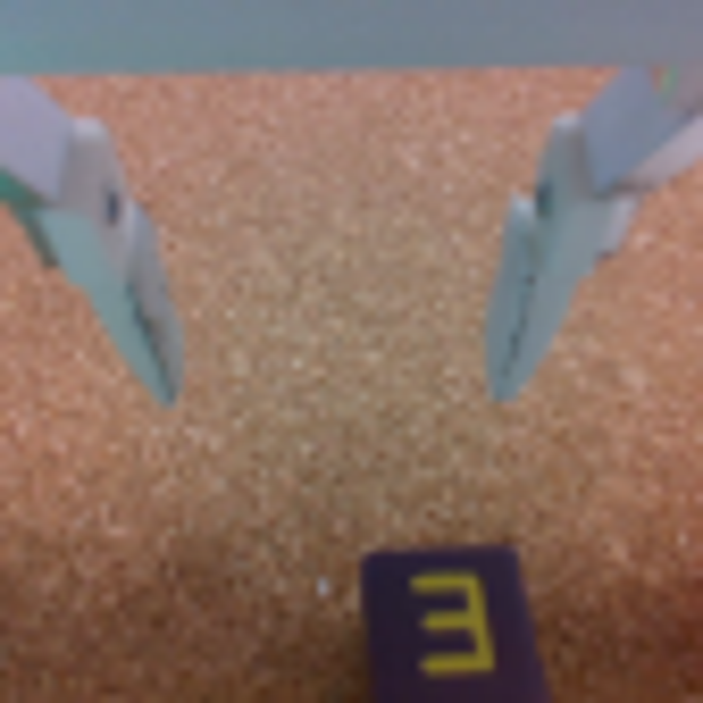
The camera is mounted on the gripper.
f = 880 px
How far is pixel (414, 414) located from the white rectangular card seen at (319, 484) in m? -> white rectangular card not found
How far is pixel (531, 146) from where the picture was taken in m? -> 0.351 m
Work out how far the purple block seen at (447, 623) is from the camera's viewpoint. Report lengths in m. -> 0.182 m
